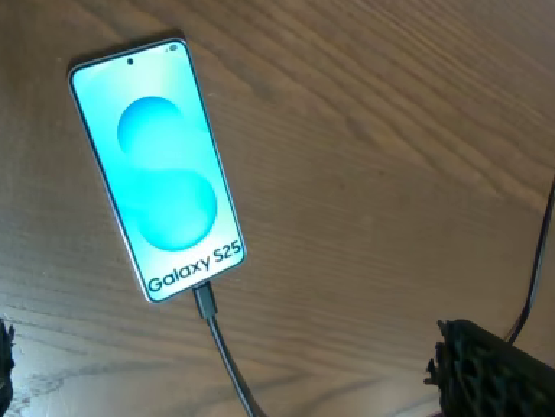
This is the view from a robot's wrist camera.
* **forward end effector travel left to the phone seen at 136,86:** 0.183 m.
* **side offset from the gripper to the phone seen at 136,86:** 0.047 m left.
* **the phone seen at 136,86 up/down offset (gripper frame):** 0.005 m up.
